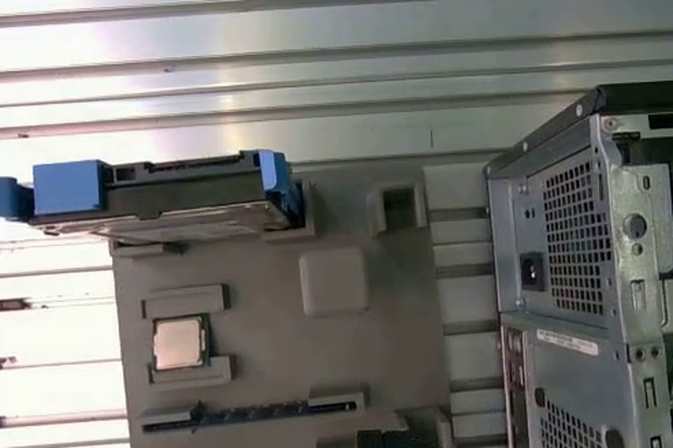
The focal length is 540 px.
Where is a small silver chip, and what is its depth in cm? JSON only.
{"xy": [178, 339], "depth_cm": 35.7}
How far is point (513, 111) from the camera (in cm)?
38.5
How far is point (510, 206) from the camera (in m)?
0.37
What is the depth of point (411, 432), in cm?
35.4
